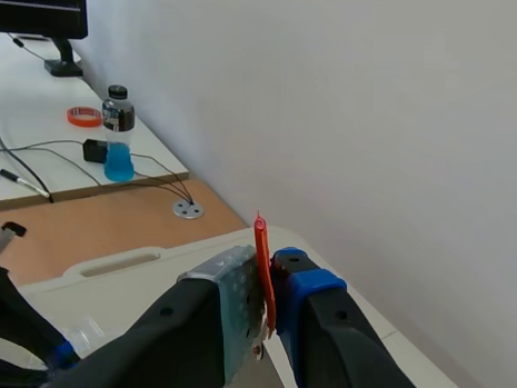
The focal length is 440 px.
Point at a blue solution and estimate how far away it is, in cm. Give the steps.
Location: (118, 165)
Edge pixels: (119, 142), (119, 181)
Span in the image = 181 − 142 = 39 px
Real span ≈ 9.4 cm
Depth = focal length × real span ÷ span in the image = 440 × 9.4 ÷ 39 = 106.1 cm
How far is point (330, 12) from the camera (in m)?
0.72
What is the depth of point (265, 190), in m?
0.98
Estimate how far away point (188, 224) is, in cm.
102.1
